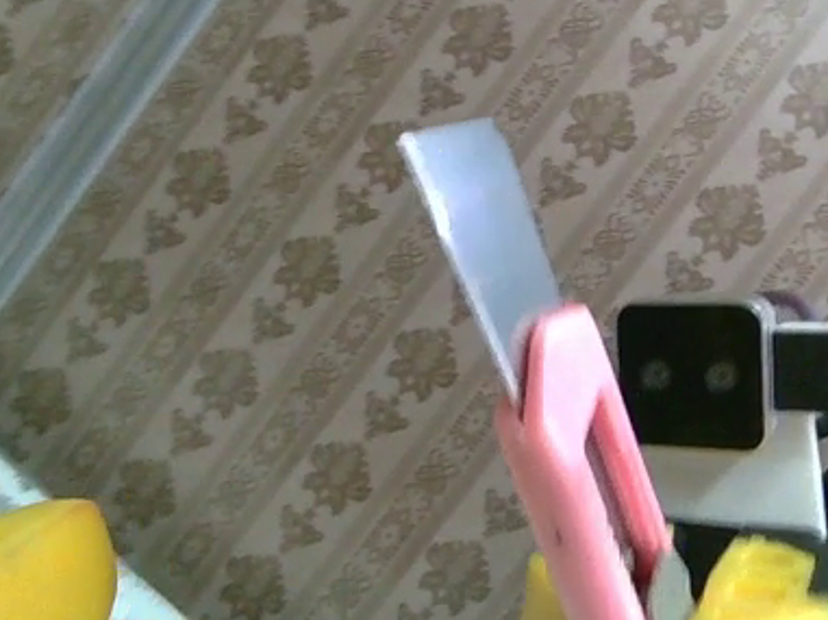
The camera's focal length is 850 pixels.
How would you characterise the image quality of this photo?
The image is somewhat soft and grainy, although the main objects remain recognisable.

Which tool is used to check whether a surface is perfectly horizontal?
A spirit level

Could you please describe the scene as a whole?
A tool with a pink handle and a flat, silvery blade extends upward from the lower part of the view. Behind it is a beige surface with brown floral stripes, crossed by a grey strip in the upper left corner. A device with a black, rounded-square face is at the right, and yellow objects appear along the bottom edge.

Find the depth of the pink handle at (585, 527). Use inches. Digits only.
4.5

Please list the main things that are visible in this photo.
Pink-handled blade, black-faced device, yellow objects, patterned surface

How much more forward travel do the fingers need to be level with the silver blade at (477, 244) in inches? Digits only.
0.6

In the tool frame, what's the up-or-down component of the offset to the silver blade at (477, 244) from the tool axis in inches? Digits only. Count down as positive.
-1.1

